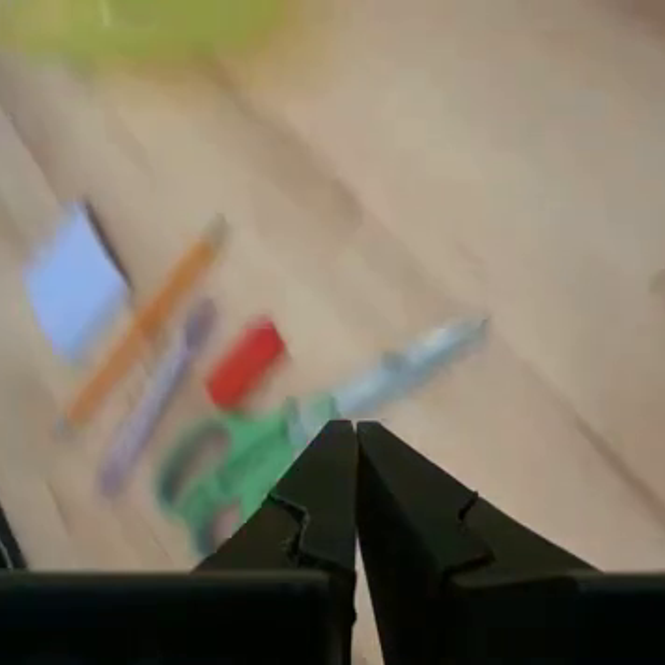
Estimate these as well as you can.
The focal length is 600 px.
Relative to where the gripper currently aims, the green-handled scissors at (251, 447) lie 42mm left and 98mm down.
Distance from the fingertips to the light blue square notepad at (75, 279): 327mm.
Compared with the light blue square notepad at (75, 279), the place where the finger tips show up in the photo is lower.
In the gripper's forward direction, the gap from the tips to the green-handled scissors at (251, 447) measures 161mm.
